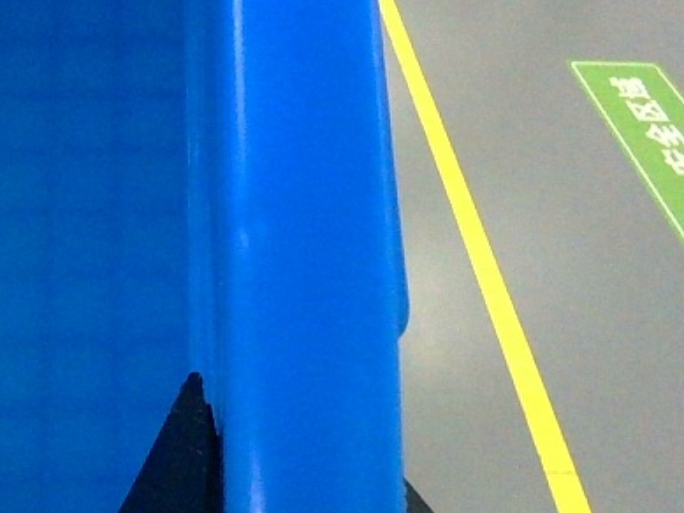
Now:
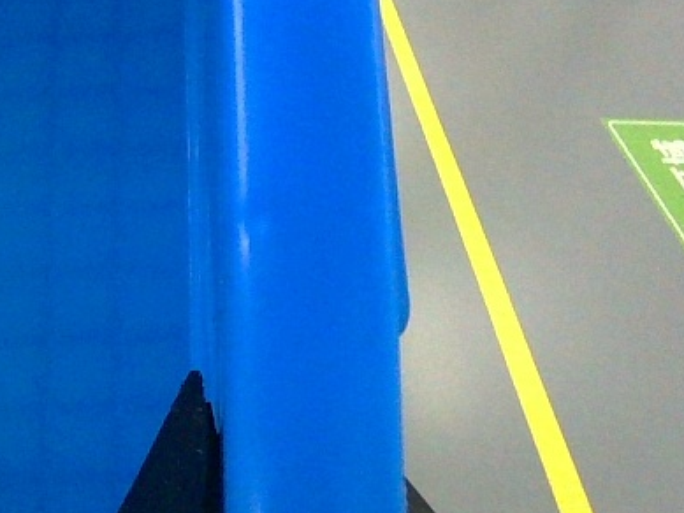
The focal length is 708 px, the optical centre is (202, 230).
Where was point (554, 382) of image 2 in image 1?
[512, 272]
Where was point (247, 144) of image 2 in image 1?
moved
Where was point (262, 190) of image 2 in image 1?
moved
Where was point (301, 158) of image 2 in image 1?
moved
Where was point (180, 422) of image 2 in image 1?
on the gripper
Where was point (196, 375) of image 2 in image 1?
on the gripper
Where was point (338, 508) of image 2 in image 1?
on the gripper
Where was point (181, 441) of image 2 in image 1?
on the gripper
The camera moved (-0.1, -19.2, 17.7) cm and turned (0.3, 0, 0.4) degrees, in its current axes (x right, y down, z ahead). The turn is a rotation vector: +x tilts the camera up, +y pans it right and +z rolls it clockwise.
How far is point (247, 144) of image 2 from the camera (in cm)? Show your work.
Match in image 1: it moved, so can't triangulate
Estimated depth ≈ 6.9 cm
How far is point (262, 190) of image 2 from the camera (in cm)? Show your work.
Match in image 1: it moved, so can't triangulate
Estimated depth ≈ 6.8 cm
